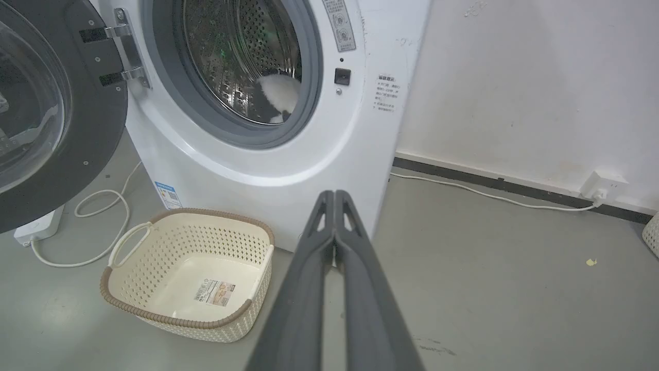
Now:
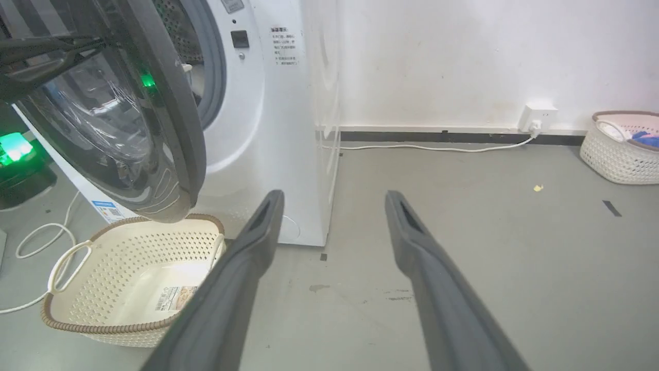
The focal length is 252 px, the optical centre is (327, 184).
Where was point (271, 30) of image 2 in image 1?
[378, 77]
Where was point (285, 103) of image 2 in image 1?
[370, 143]
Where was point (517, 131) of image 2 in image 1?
[579, 195]
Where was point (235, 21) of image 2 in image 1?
[342, 60]
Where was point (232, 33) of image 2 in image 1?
[337, 69]
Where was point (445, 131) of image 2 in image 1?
[500, 178]
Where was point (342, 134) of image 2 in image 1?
[394, 159]
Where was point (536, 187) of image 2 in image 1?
[589, 261]
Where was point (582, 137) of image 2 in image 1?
[648, 216]
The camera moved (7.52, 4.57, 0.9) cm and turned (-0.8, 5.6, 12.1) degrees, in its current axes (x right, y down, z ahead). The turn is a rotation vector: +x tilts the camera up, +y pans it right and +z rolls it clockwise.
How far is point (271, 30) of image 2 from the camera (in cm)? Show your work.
Same point in image 1: (378, 77)
Lens distortion: small
Corrected for the turn = (378, 77) rotated by (0.8, -5.6, -12.1) degrees = (330, 68)
Parallax in x = 330 - 271 = 59 px
Pixels from centre = 330 - 327 = 3 px
Depth = (focal length * move right - pixels from centre * move ahead) / parallax = (252 * 7.52 - 3 * 0.9) / 59 = (1895.04 - 2.7) / 59 = 1892.34 / 59 = 32.1 cm
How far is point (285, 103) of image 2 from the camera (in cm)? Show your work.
Same point in image 1: (370, 143)
Lens distortion: small
Corrected for the turn = (370, 143) rotated by (0.8, -5.6, -12.1) degrees = (335, 134)
Parallax in x = 335 - 285 = 50 px
Pixels from centre = 335 - 327 = 8 px
Depth = (focal length * move right - pixels from centre * move ahead) / parallax = (252 * 7.52 - 8 * 0.9) / 50 = (1895.04 - 7.2) / 50 = 1887.84 / 50 = 37.8 cm
